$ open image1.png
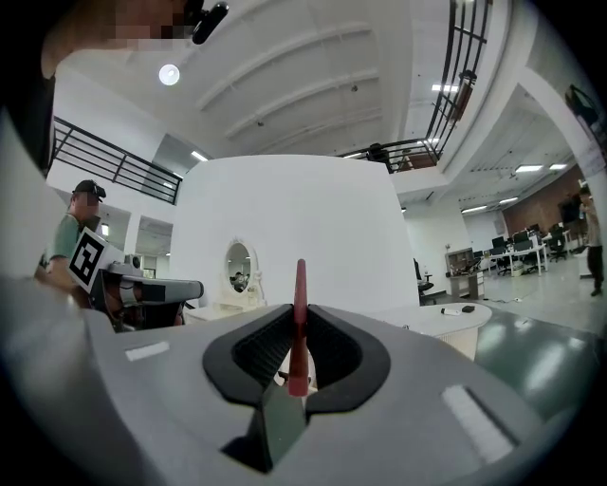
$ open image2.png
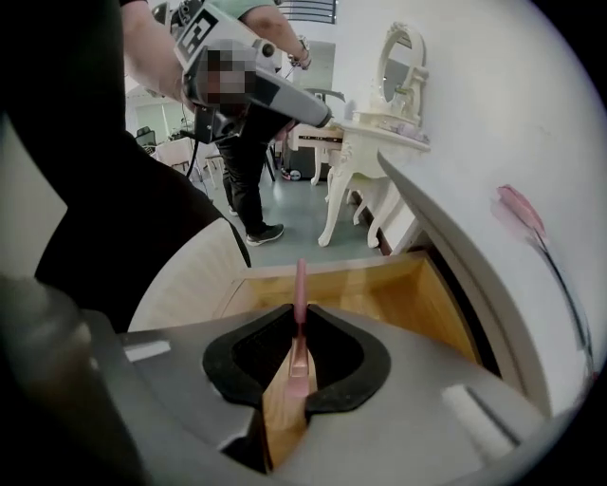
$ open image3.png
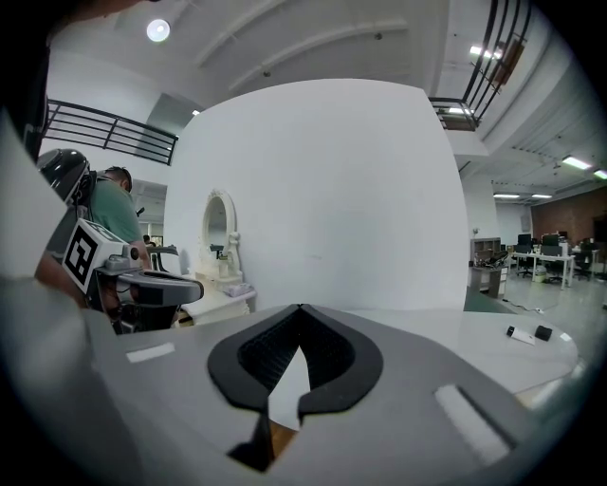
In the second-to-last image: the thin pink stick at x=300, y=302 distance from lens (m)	0.1
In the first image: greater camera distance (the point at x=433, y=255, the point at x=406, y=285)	point at x=433, y=255
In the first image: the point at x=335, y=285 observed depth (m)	1.2
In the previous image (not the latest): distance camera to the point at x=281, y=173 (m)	1.9
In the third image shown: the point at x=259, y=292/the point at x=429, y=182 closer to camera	point at x=429, y=182
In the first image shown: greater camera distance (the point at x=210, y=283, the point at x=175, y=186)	point at x=175, y=186
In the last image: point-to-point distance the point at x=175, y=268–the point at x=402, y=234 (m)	2.2
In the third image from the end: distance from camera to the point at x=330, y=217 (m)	1.3
